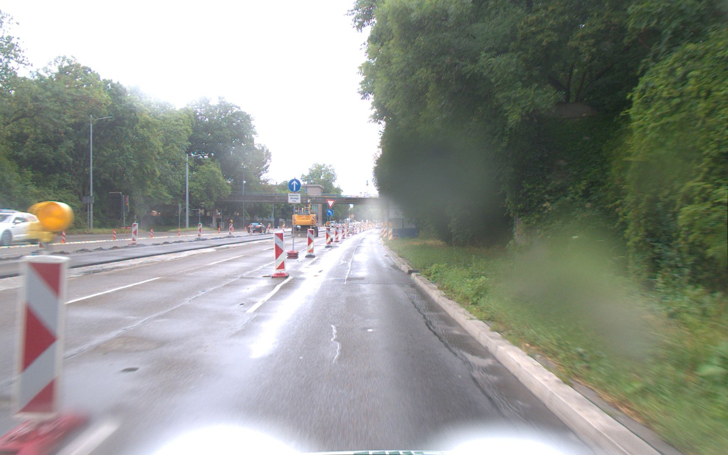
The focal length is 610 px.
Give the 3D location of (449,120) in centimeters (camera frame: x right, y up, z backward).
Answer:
(219, 270, -1683)

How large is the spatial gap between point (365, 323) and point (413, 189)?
18729mm

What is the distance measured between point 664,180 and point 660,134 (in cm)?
74

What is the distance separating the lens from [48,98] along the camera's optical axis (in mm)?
42756

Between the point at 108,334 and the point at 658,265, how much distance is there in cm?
930

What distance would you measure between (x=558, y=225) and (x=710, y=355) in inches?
383

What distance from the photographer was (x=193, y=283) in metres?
15.1

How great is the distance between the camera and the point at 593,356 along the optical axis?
5.76 m

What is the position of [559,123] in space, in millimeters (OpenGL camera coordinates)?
(5038, 2554, -16312)

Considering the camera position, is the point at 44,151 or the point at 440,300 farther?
the point at 44,151

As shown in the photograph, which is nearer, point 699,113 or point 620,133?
point 699,113

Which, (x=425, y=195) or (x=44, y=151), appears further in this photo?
(x=44, y=151)

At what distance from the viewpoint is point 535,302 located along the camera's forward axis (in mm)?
8815

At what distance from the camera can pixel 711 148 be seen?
31.0ft

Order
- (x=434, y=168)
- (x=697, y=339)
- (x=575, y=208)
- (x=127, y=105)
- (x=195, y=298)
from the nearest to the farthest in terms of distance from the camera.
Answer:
(x=697, y=339), (x=195, y=298), (x=575, y=208), (x=434, y=168), (x=127, y=105)

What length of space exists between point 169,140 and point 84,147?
53.1 ft

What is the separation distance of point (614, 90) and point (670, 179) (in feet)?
17.9

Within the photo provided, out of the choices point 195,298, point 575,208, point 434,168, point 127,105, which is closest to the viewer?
point 195,298

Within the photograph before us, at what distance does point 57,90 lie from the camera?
42.2m

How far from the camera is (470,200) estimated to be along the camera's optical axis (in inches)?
869

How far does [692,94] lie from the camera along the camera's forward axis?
9.98 m

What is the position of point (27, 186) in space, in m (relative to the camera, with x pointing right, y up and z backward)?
(-24.37, 2.55, -43.53)

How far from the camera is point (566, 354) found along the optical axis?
20.7 ft
